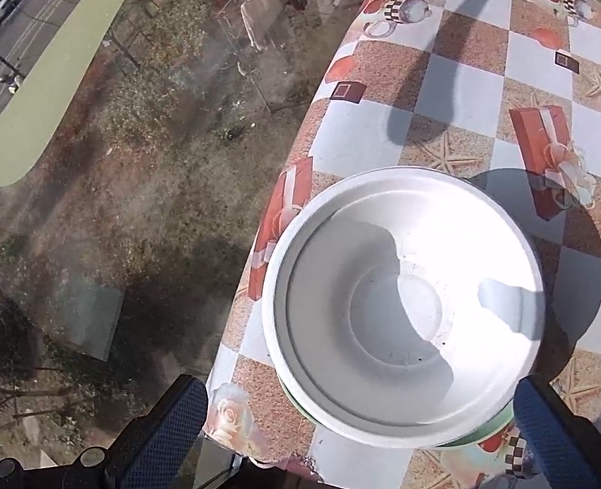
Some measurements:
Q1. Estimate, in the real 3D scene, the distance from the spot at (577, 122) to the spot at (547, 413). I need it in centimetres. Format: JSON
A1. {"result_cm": 25.4}

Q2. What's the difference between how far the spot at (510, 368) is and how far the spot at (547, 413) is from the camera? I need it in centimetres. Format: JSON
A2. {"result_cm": 7.3}

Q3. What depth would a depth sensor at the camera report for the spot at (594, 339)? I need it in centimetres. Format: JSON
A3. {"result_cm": 17.7}

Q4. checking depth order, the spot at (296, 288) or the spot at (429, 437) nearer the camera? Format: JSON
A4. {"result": "spot at (429, 437)"}

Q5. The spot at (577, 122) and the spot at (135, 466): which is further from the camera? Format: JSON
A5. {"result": "spot at (577, 122)"}

